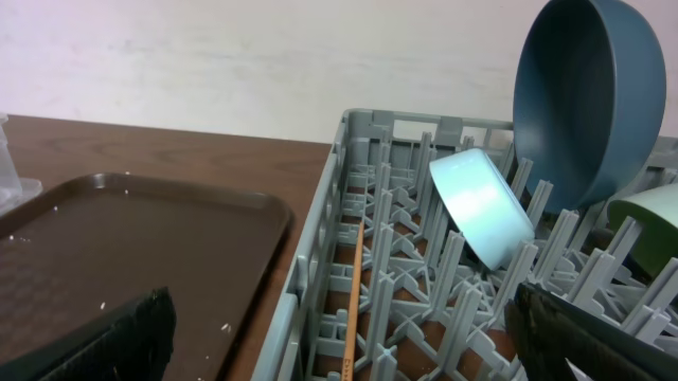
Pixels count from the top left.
Q1. Where along the depth axis is the wooden stick at column 352, row 326, counting from the camera?
A1. 26.7 centimetres

Q2. The gripper needs to line up with the wooden stick at column 352, row 326; what side-to-side move does that take?
A2. 1.2 centimetres to the right

Q3. Along the hand's up/down axis, how far is the wooden stick at column 352, row 326 from the gripper's pointing line?
A3. 13.8 centimetres down

